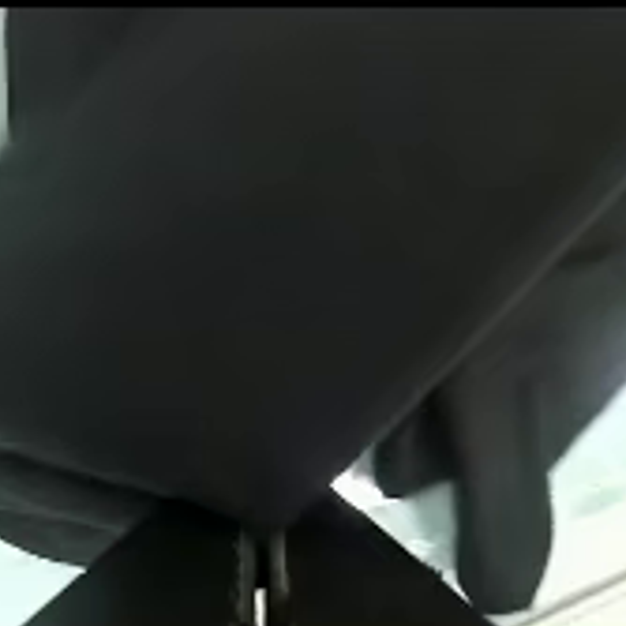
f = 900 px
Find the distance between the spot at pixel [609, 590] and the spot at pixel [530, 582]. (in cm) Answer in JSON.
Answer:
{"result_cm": 11.1}
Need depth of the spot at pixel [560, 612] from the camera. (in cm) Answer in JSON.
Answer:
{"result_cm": 52.2}
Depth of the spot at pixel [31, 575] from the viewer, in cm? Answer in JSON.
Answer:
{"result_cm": 30.2}
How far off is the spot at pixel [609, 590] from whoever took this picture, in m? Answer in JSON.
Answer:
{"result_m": 0.552}
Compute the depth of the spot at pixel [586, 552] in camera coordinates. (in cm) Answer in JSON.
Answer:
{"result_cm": 52.7}
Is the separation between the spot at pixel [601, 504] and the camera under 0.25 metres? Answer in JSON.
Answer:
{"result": false}
